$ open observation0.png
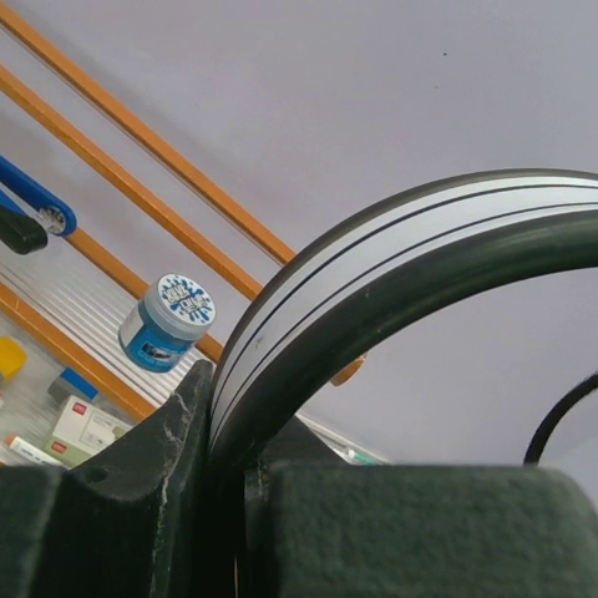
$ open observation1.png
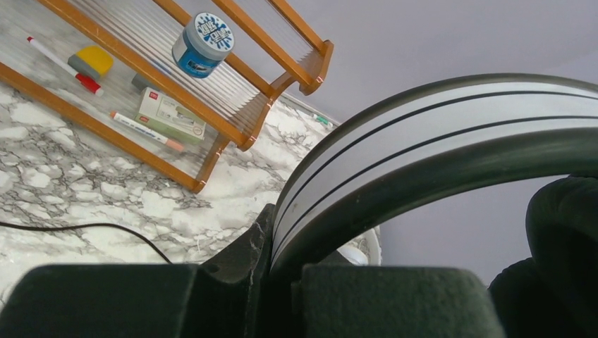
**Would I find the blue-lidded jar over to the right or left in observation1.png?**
Left

